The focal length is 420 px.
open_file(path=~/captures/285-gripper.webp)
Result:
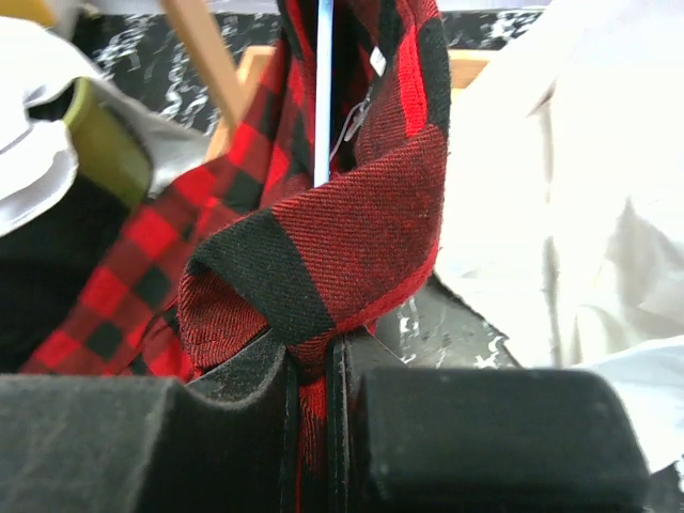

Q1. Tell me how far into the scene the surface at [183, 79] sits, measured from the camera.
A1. That's 616 millimeters.

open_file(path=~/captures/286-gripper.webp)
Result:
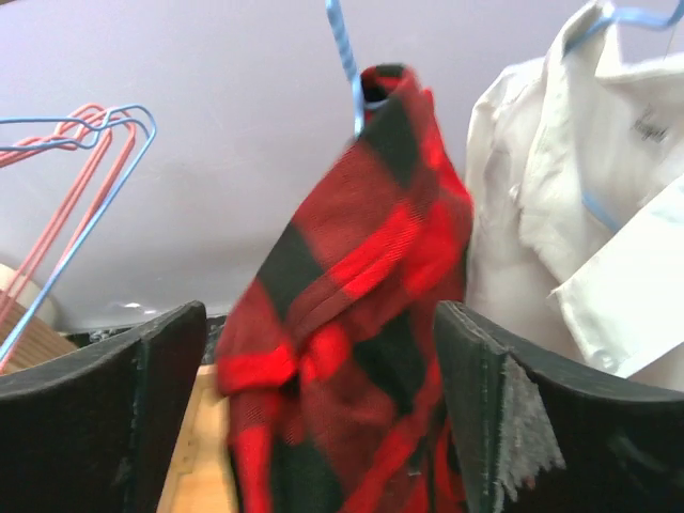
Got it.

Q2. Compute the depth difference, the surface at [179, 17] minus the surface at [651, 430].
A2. Around 385 millimeters, I think.

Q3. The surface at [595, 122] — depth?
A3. Close to 243 millimeters.

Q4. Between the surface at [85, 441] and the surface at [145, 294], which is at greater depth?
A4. The surface at [145, 294] is further away.

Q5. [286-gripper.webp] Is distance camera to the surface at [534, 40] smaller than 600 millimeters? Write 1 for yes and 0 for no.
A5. 1

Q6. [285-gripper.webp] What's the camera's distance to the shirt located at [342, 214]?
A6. That's 95 millimeters.

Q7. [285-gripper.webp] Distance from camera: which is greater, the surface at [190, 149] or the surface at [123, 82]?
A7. The surface at [123, 82] is farther.

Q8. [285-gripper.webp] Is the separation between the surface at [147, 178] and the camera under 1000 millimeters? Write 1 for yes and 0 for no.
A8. 1

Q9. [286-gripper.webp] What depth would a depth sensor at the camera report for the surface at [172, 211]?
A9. Roughly 621 millimeters from the viewpoint.

